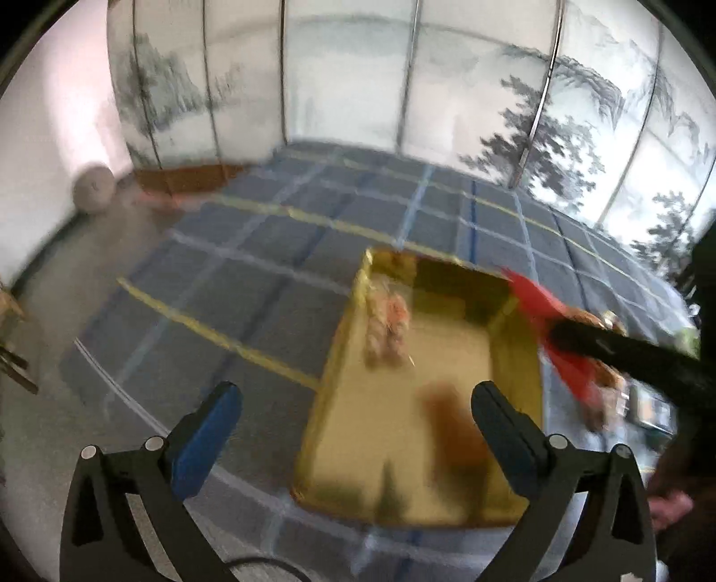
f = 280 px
From the camera's viewpoint, the closer of pixel (x=364, y=401) and the plaid tabletop at (x=251, y=295) is pixel (x=364, y=401).
Looking at the gold tin at (x=514, y=353) and pixel (x=253, y=109), the one further back is pixel (x=253, y=109).
The distance from the camera to pixel (x=314, y=347) comes out to 25.0cm.
Depth-wise, of pixel (x=504, y=411) and pixel (x=404, y=126), the nearer is pixel (x=504, y=411).
Pixel (x=253, y=109) and the plaid tabletop at (x=251, y=295) are 115.0cm apart.
